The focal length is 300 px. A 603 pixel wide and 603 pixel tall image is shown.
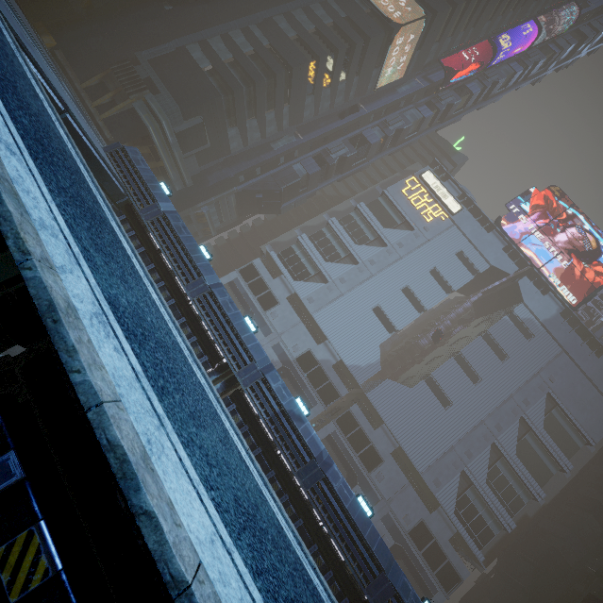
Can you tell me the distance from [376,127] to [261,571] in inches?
2309

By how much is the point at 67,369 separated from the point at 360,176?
76593 mm

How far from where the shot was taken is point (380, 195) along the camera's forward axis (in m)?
54.2

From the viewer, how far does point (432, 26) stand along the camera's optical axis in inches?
1718

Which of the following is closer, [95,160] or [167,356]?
[167,356]

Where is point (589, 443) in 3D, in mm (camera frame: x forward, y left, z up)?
(43419, -41340, -20312)

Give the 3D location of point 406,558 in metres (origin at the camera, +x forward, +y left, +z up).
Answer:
(36.99, -12.83, -31.43)

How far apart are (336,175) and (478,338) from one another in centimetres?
3485

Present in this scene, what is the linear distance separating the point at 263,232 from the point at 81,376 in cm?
6434

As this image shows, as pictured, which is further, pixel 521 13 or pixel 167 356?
pixel 521 13

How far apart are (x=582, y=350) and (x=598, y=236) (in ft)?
73.8

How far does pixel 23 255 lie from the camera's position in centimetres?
229

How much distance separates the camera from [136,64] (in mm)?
34312

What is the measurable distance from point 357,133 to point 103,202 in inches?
2010

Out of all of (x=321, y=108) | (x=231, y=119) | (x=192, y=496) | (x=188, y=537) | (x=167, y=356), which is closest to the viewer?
(x=188, y=537)

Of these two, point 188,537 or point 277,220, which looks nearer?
point 188,537

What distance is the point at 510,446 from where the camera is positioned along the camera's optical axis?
4196 centimetres

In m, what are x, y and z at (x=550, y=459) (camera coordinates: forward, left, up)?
(42.53, -35.06, -22.16)

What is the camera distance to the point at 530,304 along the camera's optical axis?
48872 mm

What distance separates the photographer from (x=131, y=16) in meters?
31.8

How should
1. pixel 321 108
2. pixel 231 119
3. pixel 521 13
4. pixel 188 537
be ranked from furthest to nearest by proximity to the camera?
pixel 521 13 > pixel 321 108 > pixel 231 119 > pixel 188 537

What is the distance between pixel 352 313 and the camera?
150ft

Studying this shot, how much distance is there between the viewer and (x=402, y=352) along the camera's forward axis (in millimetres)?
73339
